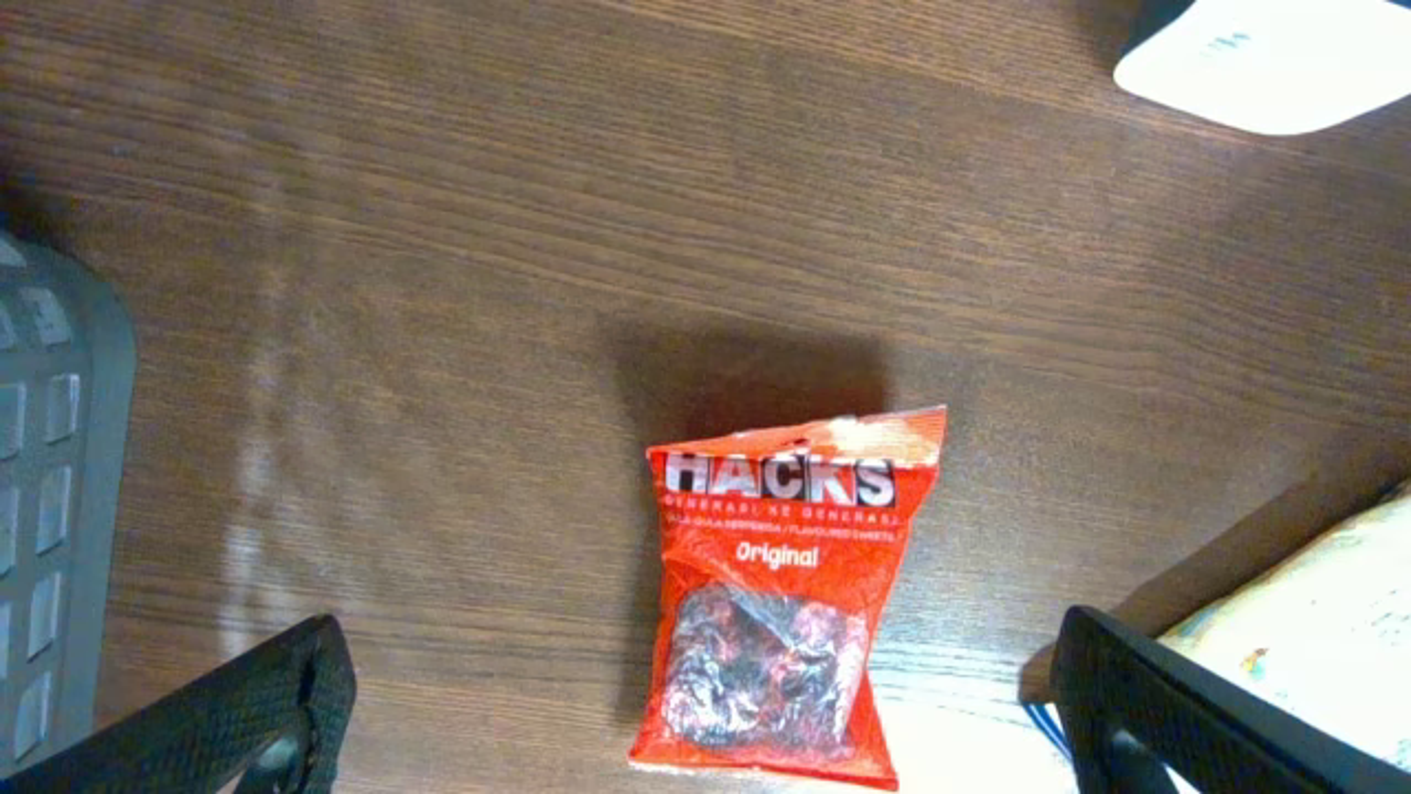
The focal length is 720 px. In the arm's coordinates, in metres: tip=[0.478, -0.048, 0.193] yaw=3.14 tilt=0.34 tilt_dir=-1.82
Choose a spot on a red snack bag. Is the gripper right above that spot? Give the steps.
Red snack bag: pixel (785, 499)
Spot straight below the gripper: (664, 419)
Error right in the picture ≈ 0.045 m
Error up in the picture ≈ -0.027 m
Picture right, in the arm's axes = (cos(yaw), sin(yaw)) = (cos(3.14), sin(3.14)) = (-1.000, 0.002)
Picture up, in the arm's axes = (-sin(yaw), cos(yaw)) = (-0.002, -1.000)
Move = error right × picture right + error up × picture up = 0.045 × (-1.000, 0.002) + (-0.027) × (-0.002, -1.000) = (-0.045, 0.027) m
Target = tip + move = (0.478, -0.048) + (-0.045, 0.027) = (0.433, -0.021) m
Distance to move = √((-0.045)² + 0.027²) = 0.052 m
Lined up (within 0.02 m)? 0.052 ≥ 0.02, so no
